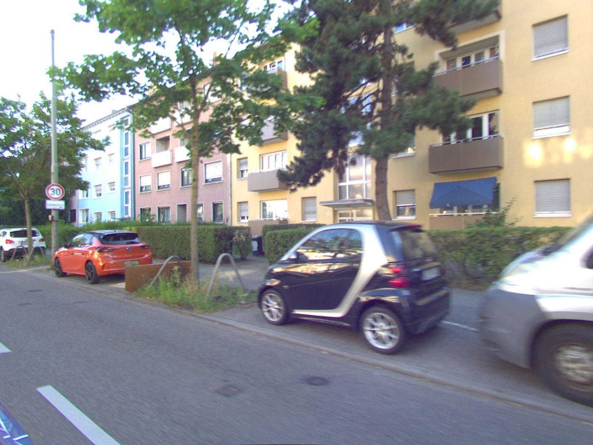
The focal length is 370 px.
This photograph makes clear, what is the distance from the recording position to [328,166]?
11.5 metres

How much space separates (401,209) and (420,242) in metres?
12.7

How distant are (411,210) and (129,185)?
27137 mm

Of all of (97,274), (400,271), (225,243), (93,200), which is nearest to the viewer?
(400,271)

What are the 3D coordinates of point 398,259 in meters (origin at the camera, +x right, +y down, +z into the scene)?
(1.21, 0.42, 4.43)

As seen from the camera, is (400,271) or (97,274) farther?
(97,274)

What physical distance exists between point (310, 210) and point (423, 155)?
21.7ft

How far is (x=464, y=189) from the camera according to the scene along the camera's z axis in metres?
13.9

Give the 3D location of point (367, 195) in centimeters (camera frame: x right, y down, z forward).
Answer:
(346, -131, 1832)

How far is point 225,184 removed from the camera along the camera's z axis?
24.7 m

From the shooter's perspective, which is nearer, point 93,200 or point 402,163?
point 402,163

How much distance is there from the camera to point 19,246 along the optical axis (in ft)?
56.5

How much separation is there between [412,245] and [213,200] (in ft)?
73.1

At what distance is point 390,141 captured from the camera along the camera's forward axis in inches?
364

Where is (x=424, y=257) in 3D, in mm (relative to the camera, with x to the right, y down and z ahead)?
(1593, 431, 4680)

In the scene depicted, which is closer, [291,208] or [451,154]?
[451,154]

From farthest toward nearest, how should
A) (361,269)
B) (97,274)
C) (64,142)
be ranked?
(64,142), (97,274), (361,269)

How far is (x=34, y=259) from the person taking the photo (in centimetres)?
1670

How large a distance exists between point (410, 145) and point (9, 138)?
49.9 feet

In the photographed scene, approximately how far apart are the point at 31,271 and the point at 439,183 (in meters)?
16.2

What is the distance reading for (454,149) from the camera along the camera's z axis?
14.4 m

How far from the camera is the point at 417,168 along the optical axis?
16.2 meters

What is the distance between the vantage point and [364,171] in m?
18.4
